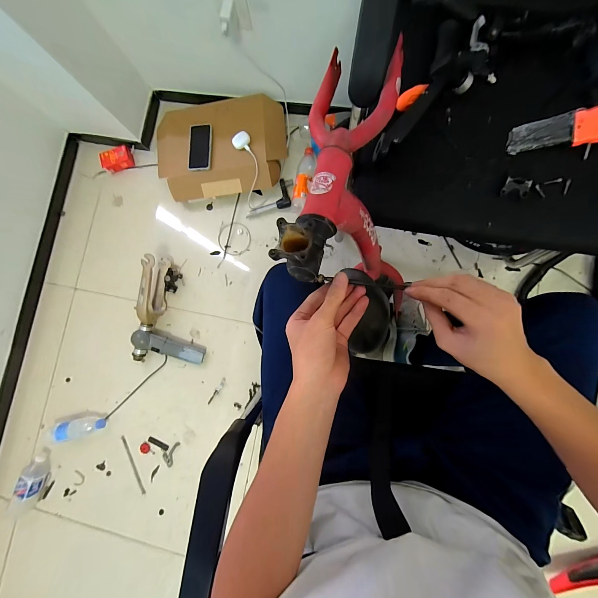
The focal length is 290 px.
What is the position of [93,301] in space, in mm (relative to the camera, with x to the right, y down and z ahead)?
(-754, 8, 1051)

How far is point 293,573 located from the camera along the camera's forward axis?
0.272 meters

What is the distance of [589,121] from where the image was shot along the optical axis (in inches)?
18.22

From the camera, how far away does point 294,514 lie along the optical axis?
0.280 m

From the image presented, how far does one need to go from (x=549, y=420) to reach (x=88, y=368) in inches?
50.24

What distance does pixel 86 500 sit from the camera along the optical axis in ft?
3.298

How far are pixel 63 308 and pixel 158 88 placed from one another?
88.0 centimetres

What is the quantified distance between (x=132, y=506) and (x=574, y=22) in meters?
1.628

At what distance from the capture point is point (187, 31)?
91.1 centimetres

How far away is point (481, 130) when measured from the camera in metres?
0.522

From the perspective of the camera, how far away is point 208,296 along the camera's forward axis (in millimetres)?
1029

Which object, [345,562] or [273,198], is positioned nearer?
[345,562]

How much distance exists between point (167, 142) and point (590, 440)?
48.63 inches

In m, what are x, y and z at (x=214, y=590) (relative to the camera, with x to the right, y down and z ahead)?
(-0.079, 0.272, 0.267)

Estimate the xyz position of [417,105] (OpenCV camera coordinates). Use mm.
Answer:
(200, -328, 484)

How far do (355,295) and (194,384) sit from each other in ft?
2.750

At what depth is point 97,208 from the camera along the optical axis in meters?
1.103

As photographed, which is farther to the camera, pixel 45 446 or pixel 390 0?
pixel 45 446

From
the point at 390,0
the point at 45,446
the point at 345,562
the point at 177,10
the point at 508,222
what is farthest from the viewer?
the point at 45,446

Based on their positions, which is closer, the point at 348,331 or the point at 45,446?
the point at 348,331

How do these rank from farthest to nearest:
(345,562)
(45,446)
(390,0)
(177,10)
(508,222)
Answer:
1. (45,446)
2. (177,10)
3. (508,222)
4. (390,0)
5. (345,562)

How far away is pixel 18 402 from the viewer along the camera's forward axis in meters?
1.075

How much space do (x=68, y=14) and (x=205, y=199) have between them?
0.540 metres
